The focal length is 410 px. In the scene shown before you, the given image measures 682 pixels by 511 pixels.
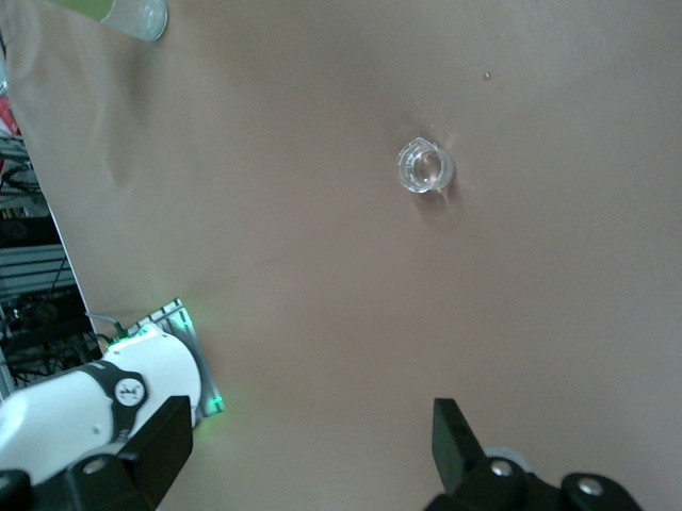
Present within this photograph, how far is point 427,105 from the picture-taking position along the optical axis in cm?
45.0

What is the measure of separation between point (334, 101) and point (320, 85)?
0.030 metres

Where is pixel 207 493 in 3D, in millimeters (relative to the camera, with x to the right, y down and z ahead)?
(-236, 408, 706)

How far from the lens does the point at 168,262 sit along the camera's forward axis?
0.684 meters

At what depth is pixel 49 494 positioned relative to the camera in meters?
0.099

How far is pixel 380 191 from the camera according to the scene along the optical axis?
48.8cm

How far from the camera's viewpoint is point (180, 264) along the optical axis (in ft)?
2.202

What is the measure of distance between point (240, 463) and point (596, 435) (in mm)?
511

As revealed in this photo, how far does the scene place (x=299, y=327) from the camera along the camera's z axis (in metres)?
0.569

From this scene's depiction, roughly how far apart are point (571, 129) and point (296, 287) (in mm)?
369

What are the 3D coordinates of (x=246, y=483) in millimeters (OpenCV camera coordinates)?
(-156, 364, 657)

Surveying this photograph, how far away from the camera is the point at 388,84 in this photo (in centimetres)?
46.9

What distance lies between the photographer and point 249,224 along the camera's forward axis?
1.938 feet

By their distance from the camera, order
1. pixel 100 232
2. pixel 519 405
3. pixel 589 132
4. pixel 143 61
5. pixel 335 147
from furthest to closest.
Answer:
pixel 100 232 → pixel 143 61 → pixel 335 147 → pixel 519 405 → pixel 589 132

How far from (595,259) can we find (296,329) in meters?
0.368

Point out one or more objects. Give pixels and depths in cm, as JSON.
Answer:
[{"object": "tumbler", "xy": [426, 168], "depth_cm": 45.5}]

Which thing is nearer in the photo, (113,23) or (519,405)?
(519,405)

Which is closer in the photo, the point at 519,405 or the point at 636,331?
the point at 636,331
